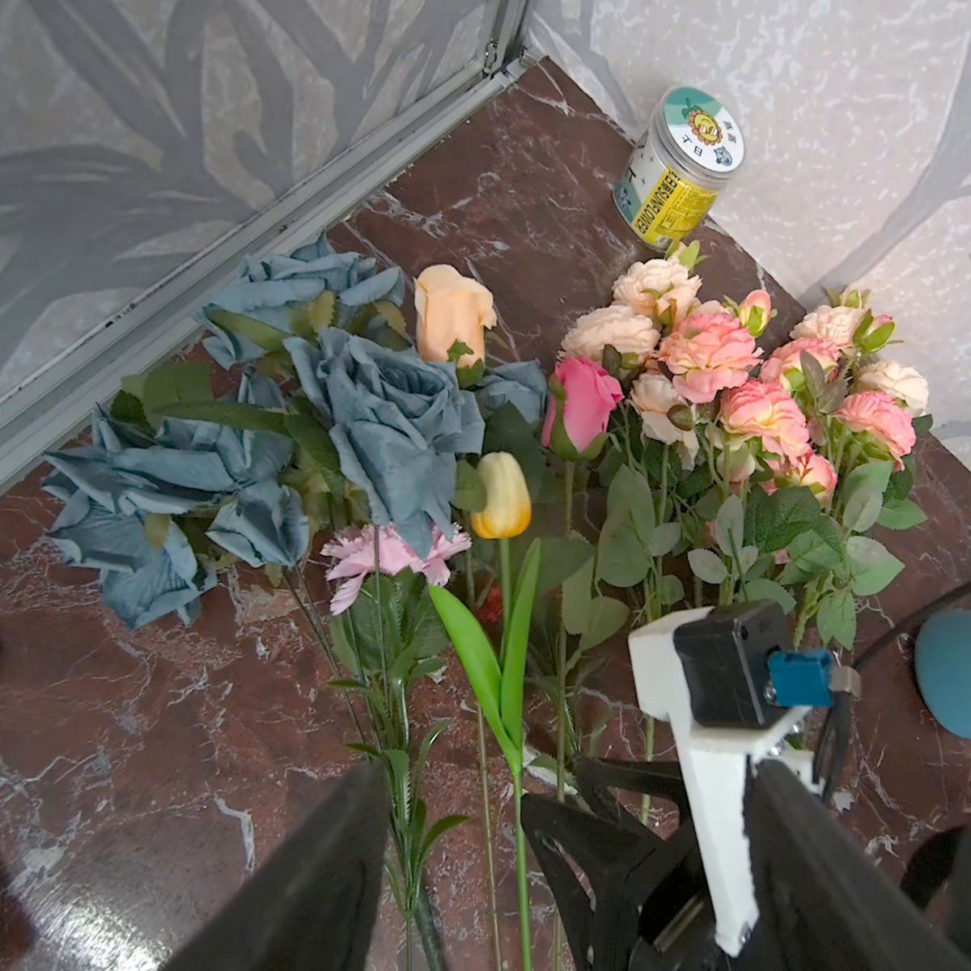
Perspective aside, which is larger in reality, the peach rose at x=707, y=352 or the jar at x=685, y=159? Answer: jar
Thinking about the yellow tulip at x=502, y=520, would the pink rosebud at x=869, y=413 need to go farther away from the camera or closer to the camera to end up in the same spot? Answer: closer
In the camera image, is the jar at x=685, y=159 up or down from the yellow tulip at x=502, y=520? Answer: up
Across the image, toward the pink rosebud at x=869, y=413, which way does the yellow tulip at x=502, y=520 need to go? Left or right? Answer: right
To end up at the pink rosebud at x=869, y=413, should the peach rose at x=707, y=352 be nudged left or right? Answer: right
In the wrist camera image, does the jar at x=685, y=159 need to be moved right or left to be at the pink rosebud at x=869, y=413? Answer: right
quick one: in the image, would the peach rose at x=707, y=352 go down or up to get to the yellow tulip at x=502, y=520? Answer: down
